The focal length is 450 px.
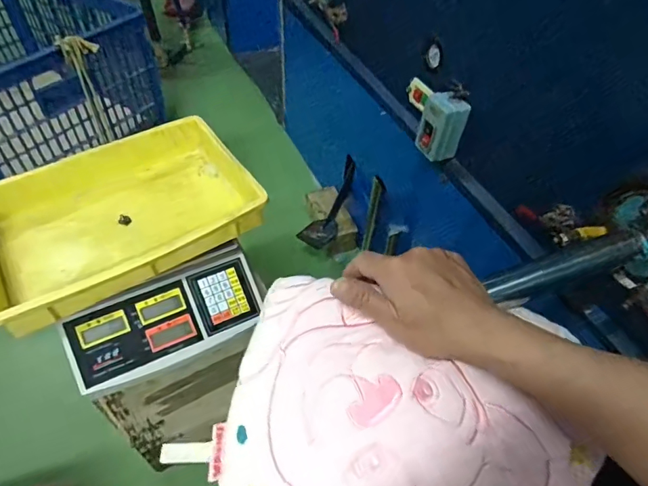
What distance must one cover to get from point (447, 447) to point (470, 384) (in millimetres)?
53

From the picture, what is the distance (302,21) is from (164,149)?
714 mm

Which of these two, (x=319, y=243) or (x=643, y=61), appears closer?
(x=643, y=61)

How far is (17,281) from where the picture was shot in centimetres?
58.0

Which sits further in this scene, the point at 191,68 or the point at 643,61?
the point at 191,68

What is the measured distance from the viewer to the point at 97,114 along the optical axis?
4.540 ft

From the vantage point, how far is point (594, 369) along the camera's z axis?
31.4cm

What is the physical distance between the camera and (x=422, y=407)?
344 millimetres

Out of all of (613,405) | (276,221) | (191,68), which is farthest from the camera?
(191,68)

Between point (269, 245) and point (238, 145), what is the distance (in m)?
0.81

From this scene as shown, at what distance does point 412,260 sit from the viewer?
0.37 meters

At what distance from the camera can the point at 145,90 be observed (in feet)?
4.99

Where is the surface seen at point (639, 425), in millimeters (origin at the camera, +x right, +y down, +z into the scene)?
(209, 121, 299)

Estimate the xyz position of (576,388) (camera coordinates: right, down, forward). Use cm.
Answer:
(17.6, 10.1, 31.5)

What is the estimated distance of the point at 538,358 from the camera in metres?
0.32

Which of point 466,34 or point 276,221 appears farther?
point 276,221

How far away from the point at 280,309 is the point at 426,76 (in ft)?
1.97

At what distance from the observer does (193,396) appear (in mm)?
759

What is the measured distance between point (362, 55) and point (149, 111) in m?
0.91

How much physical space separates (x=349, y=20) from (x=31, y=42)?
1556mm

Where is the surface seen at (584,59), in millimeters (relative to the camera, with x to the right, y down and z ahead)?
(311, -219, 539)

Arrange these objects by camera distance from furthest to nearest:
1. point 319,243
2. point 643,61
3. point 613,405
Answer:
1. point 319,243
2. point 643,61
3. point 613,405

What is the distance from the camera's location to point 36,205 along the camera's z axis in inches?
25.96
